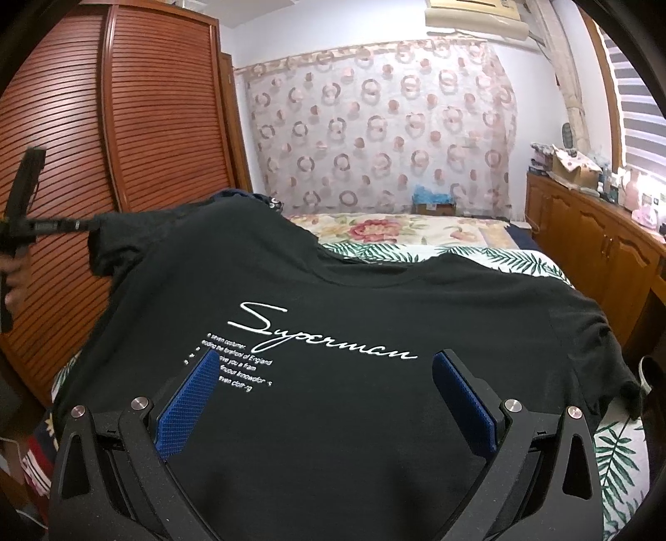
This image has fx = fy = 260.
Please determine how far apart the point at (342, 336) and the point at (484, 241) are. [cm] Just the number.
107.8
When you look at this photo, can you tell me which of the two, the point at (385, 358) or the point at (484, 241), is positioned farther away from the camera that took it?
point at (484, 241)
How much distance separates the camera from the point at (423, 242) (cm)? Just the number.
107.7
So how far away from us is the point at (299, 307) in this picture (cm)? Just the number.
27.5
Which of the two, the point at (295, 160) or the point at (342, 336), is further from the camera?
point at (295, 160)
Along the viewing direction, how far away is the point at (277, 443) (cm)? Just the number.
14.9
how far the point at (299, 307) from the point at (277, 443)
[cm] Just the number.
15.1
